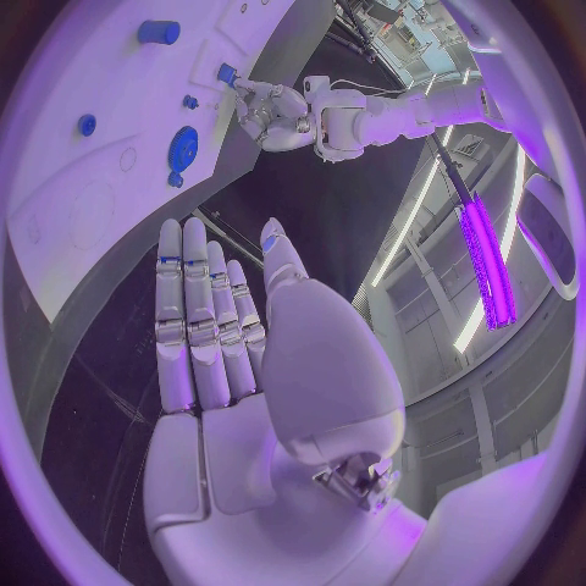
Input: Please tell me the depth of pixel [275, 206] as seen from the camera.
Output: 93.8 cm
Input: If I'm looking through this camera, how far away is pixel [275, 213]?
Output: 95.3 cm
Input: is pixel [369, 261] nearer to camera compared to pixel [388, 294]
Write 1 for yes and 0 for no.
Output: 1
